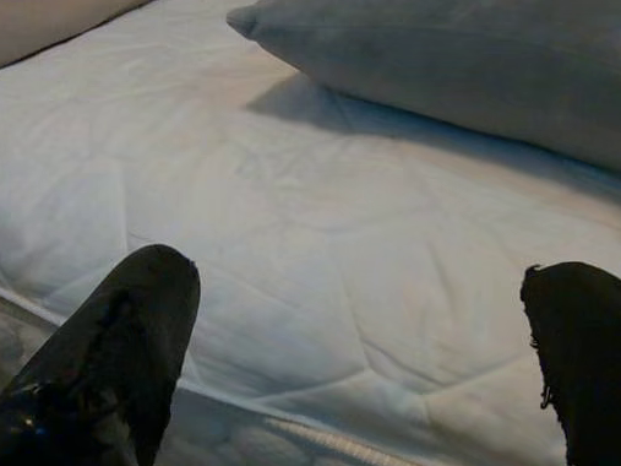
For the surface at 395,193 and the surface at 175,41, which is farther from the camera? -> My answer is the surface at 175,41.
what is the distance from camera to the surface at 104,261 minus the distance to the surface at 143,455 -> Roughly 30.1 cm.
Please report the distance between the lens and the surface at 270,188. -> I'd say 38.3 cm.
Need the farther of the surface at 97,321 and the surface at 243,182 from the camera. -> The surface at 243,182 is deeper.
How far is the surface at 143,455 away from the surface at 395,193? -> Approximately 31.3 cm.
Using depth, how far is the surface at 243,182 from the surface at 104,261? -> My estimate is 11.8 cm.
